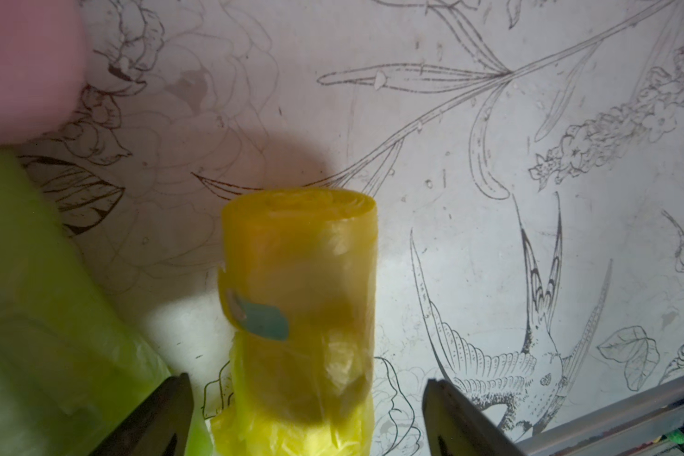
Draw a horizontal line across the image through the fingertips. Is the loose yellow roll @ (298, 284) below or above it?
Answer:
In the image, the loose yellow roll @ (298, 284) is above the fingertips.
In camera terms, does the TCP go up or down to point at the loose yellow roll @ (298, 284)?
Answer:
In the picture, up.
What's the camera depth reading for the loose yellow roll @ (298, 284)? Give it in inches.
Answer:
The depth is 3.4 in.
